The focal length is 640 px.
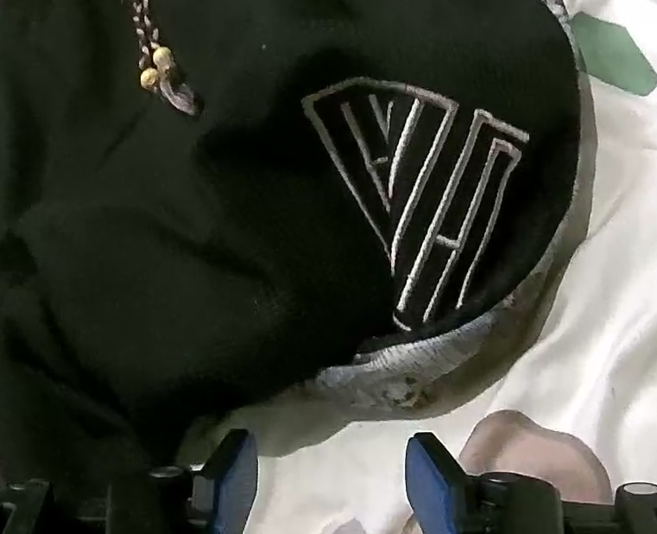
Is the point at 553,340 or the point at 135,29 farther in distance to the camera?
the point at 135,29

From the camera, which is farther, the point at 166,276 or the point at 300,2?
the point at 300,2

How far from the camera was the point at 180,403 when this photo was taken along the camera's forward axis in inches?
7.94

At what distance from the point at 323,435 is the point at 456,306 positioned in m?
0.066

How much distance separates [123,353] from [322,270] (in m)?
0.071

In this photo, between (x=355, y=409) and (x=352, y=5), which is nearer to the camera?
(x=355, y=409)

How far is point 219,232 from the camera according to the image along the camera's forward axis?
0.193 metres

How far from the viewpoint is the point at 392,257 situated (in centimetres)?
20.6

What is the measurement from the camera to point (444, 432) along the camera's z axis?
0.207m

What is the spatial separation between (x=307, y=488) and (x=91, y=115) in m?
0.233

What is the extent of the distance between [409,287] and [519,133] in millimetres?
60

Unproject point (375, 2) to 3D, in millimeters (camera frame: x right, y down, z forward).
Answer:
(23, -132, 301)

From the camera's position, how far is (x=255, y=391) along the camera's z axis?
205mm

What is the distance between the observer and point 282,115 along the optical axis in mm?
194

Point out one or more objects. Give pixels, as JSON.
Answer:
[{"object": "black garment", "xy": [194, 140]}]

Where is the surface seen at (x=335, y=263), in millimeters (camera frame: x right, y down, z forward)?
(2, -1, 201)

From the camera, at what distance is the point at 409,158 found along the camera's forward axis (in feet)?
0.632

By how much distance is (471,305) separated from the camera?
0.652 ft
